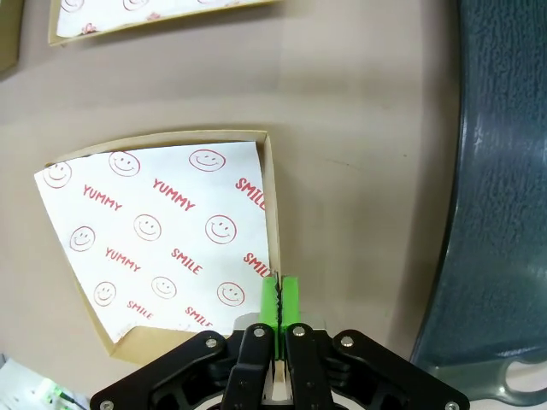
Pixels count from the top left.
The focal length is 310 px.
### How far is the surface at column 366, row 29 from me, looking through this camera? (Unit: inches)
around 5.1 inches

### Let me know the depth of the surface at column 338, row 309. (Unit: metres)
around 0.181 metres

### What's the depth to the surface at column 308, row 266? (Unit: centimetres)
around 17.3 centimetres

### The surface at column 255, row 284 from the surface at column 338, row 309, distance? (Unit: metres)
around 0.055 metres

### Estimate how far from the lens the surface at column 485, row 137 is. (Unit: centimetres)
around 13.0 centimetres

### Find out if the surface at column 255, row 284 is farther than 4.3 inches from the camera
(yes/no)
yes

